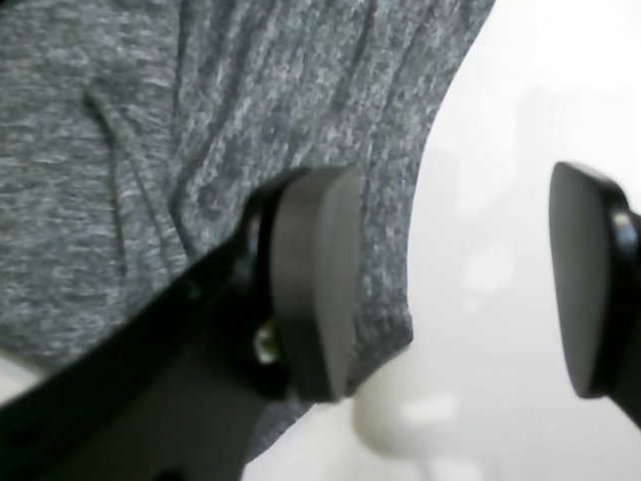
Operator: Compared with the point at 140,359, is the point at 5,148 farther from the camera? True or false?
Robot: true
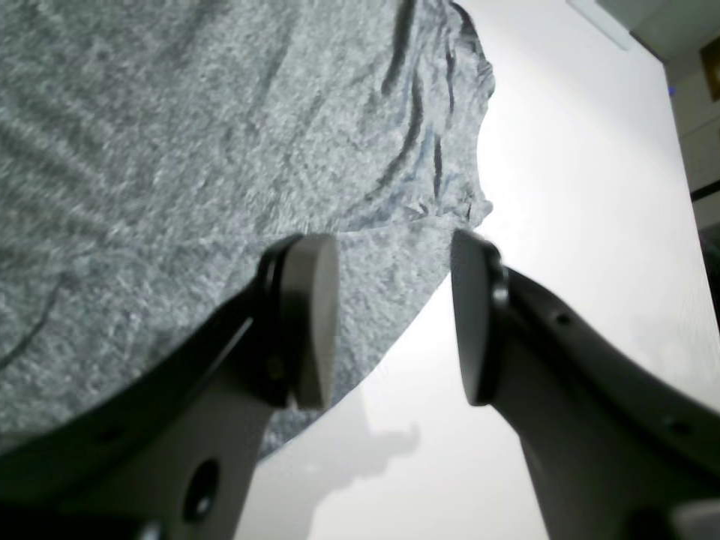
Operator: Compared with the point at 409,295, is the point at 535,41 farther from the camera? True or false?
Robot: true
